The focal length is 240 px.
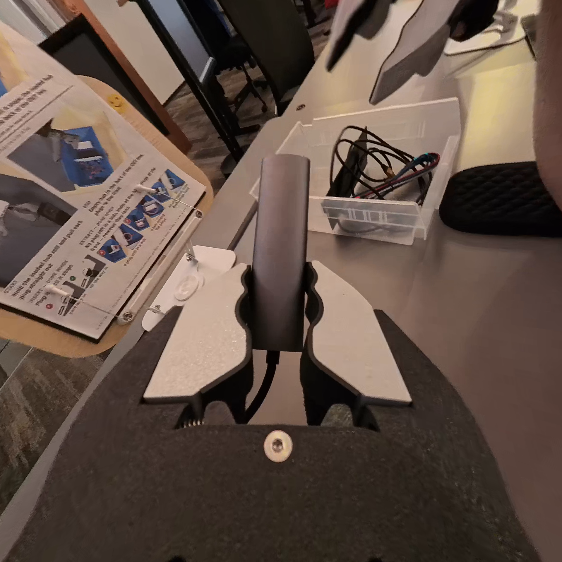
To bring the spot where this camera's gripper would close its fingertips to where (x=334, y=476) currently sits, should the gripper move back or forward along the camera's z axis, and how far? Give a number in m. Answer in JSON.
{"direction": "back", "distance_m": 0.099}

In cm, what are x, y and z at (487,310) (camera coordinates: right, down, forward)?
(25.4, 3.7, 29.0)

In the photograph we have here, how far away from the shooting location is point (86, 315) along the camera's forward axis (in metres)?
0.313

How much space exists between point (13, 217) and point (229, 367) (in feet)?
1.222

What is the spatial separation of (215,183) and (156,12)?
1.597 m

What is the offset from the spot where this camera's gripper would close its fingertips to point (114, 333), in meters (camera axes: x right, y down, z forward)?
(-0.237, 0.083, 0.192)

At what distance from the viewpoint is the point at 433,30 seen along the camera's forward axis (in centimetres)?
15.3

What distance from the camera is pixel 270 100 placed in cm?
261.4

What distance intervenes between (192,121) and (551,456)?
425.1 cm

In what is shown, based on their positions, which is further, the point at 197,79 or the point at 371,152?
the point at 197,79

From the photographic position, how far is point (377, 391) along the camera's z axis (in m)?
0.064

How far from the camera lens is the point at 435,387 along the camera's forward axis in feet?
0.215

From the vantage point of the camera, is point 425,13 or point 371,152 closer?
point 425,13

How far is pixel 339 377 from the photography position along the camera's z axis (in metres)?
0.067

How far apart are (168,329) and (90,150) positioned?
1.226ft

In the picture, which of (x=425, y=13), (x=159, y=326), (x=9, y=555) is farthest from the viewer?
(x=425, y=13)

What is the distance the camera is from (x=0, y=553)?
384 millimetres

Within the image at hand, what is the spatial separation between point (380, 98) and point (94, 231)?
36.7 cm

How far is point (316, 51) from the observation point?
278.3 cm

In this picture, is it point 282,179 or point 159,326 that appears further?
point 282,179

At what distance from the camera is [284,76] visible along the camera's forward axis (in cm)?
115.3

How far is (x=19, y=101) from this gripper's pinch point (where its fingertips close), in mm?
393

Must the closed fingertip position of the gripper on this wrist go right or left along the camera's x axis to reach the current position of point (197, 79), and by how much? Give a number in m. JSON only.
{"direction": "left", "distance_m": 0.263}

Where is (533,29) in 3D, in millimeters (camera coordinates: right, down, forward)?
(584, -582, 545)

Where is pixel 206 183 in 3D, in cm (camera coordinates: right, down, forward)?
(-13.2, -17.3, 41.7)

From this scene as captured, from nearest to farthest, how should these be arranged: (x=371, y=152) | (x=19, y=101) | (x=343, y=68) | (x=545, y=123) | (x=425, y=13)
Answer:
(x=425, y=13), (x=545, y=123), (x=19, y=101), (x=371, y=152), (x=343, y=68)

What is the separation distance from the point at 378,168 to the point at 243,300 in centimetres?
50.6
